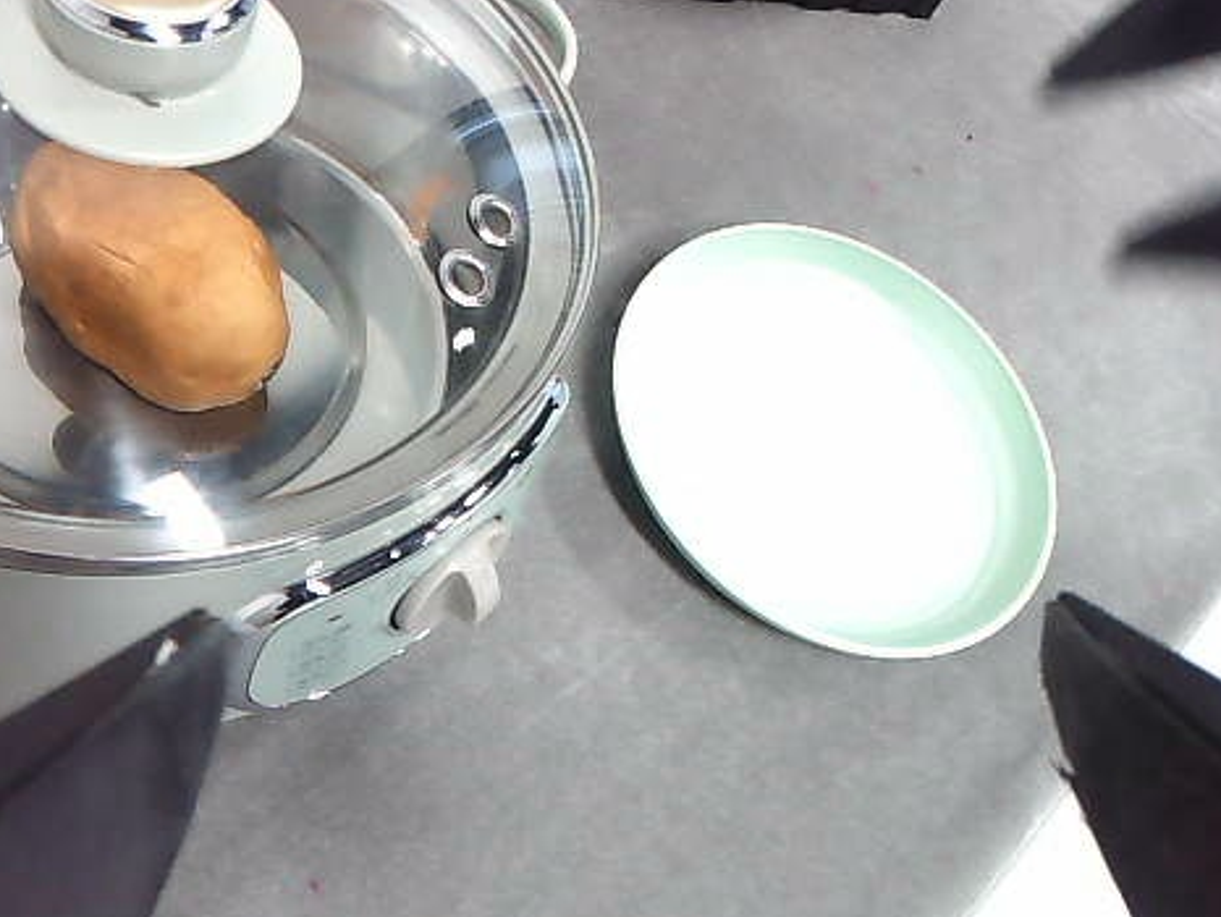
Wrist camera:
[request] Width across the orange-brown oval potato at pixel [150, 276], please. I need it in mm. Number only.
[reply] 88
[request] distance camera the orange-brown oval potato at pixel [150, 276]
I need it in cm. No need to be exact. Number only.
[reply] 33
